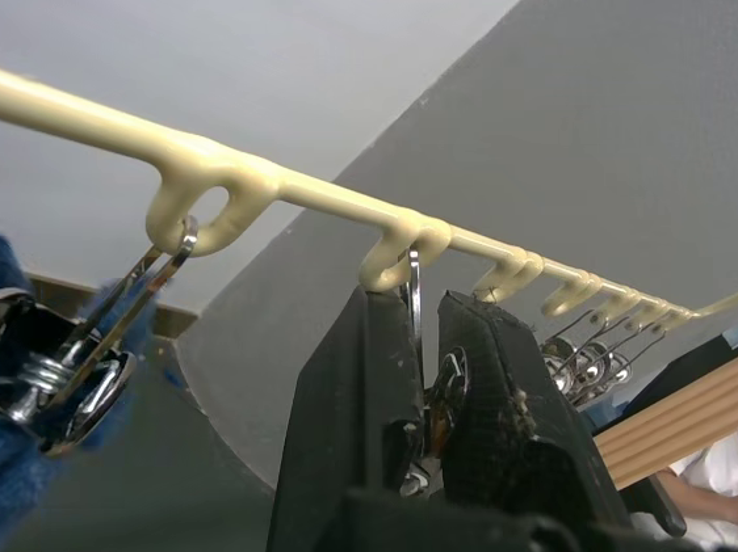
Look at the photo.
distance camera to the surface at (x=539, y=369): 7.4 centimeters
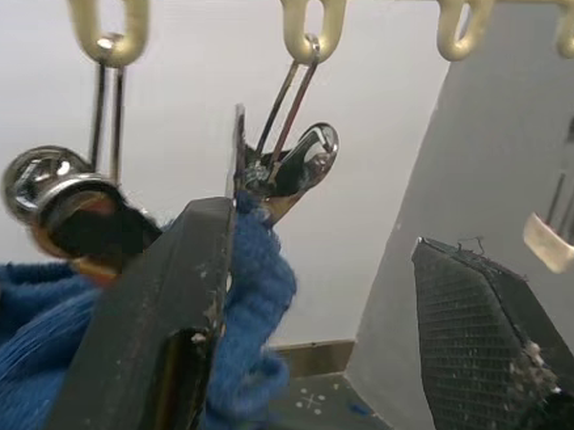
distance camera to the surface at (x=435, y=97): 75.1 centimeters
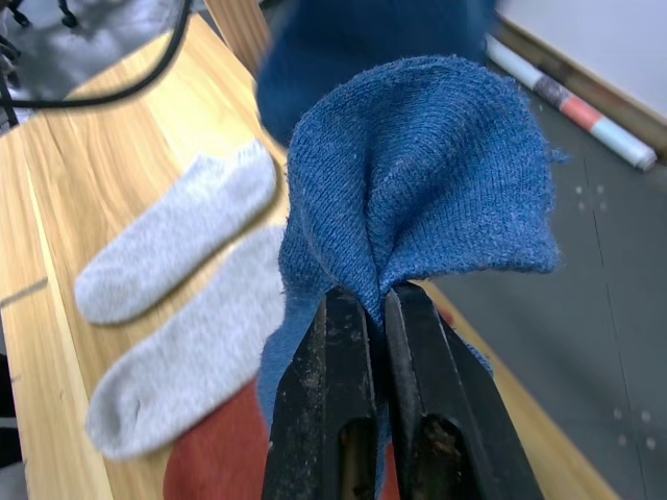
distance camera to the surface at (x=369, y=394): 6.1 centimeters
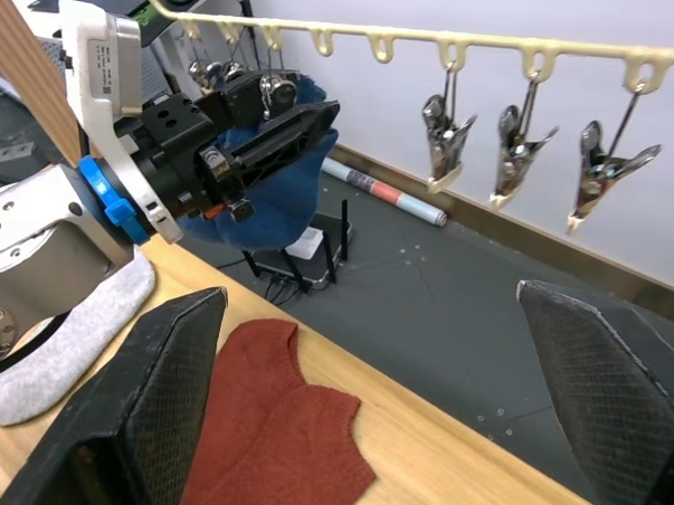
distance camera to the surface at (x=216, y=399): 36.0 centimeters
